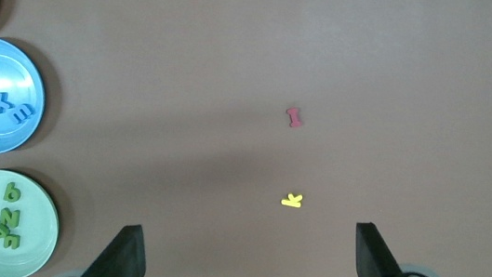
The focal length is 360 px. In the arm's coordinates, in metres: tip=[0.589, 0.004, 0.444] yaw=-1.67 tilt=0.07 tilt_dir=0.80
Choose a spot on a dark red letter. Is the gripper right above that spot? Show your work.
Dark red letter: pixel (296, 118)
Going straight down, the gripper lands at: (280, 114)
Offset right in the picture ~ 0.026 m
Offset up in the picture ~ -0.007 m
Picture right, in the arm's axes = (cos(yaw), sin(yaw)) = (cos(-1.67), sin(-1.67)) = (-0.099, -0.995)
Picture up, in the arm's axes = (-sin(yaw), cos(yaw)) = (0.995, -0.099)
Move = offset right * picture right + offset up * picture up = 0.026 * (-0.099, -0.995) + (-0.007) * (0.995, -0.099) = (-0.010, -0.025) m
Goal = tip + move = (0.589, 0.004) + (-0.010, -0.025) = (0.579, -0.021) m
Distance to move = sqrt((-0.010)**2 + (-0.025)**2) = 0.027 m
Lined up (within 0.02 m)? 0.027 >= 0.02, so no
